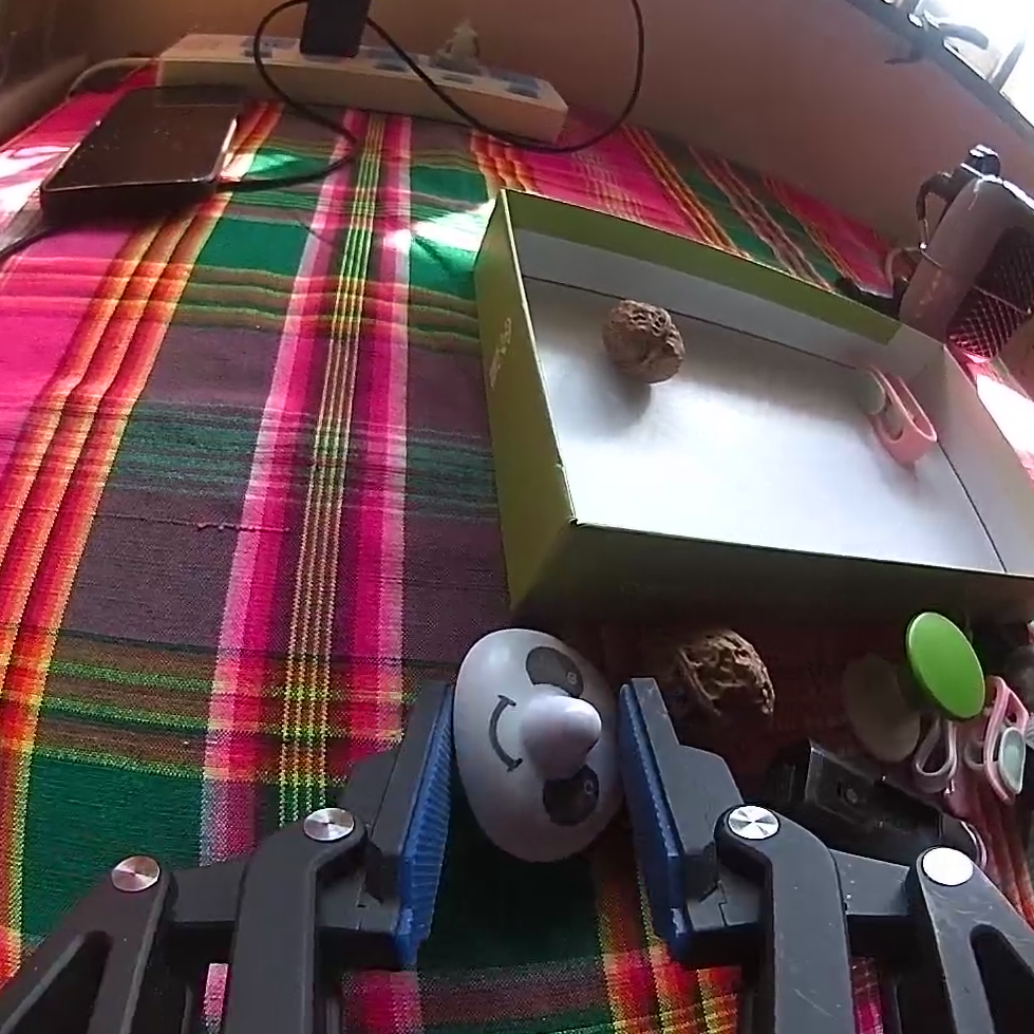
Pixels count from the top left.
Operator: From the camera's point of view, does the plaid cloth at pixel (51, 596) need to move closer or farther to get to the walnut at pixel (643, 342)?
A: farther
B: closer
Robot: A: farther
Operator: Determine if the walnut at pixel (643, 342) sits right or left of the plaid cloth at pixel (51, 596) in the picture.
A: left
B: right
Robot: B: right
Operator: Is a finger opening of 0.01 m wide enough for the walnut at pixel (643, 342)?
A: Yes
B: No
Robot: B: No
Operator: If the robot picked up the green box at pixel (737, 486), which horizontal direction would it need to carry it to reach the panda ball at pixel (532, 710)?
A: left
B: right
Robot: A: left
Operator: Going by the picture alone, is the panda ball at pixel (532, 710) up or down from the walnut at pixel (643, 342)? Choose one.
A: up
B: down
Robot: B: down
Operator: For the walnut at pixel (643, 342) to reach the plaid cloth at pixel (51, 596), which vertical direction in the image does it need to move?
A: down
B: up
Robot: A: down
Operator: To reach the plaid cloth at pixel (51, 596), which is stationary, would the green box at pixel (737, 486) move closer to the camera or farther from the camera?
A: farther
B: closer
Robot: B: closer
Operator: is the walnut at pixel (643, 342) closer to the camera than the panda ball at pixel (532, 710) or farther? choose one please
A: closer
B: farther
Robot: B: farther
